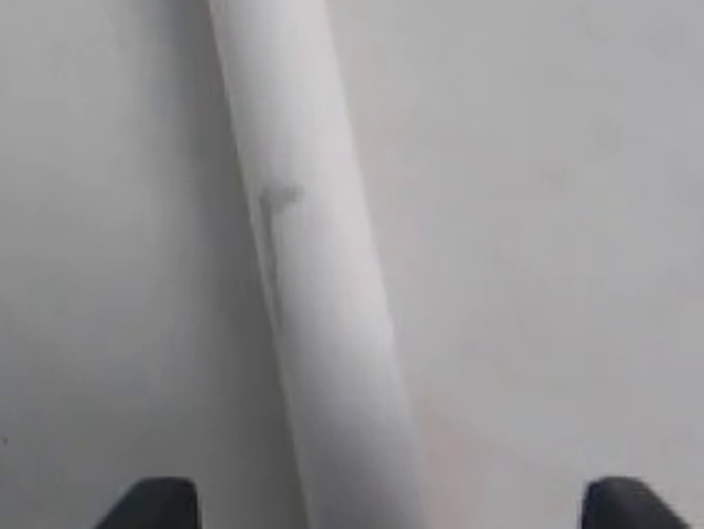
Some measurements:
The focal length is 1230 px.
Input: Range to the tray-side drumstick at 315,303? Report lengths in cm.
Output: Close to 15.2 centimeters.
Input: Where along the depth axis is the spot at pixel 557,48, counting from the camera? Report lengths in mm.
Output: Close to 155 millimeters.
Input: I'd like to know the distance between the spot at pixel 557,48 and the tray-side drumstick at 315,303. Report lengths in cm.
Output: About 4.4 centimeters.
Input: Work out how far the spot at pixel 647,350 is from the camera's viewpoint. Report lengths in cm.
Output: The depth is 14.8 centimeters.
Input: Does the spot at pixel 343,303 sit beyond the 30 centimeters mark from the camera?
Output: No.
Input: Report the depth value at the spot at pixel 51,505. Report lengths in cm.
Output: Looks like 15.2 centimeters.
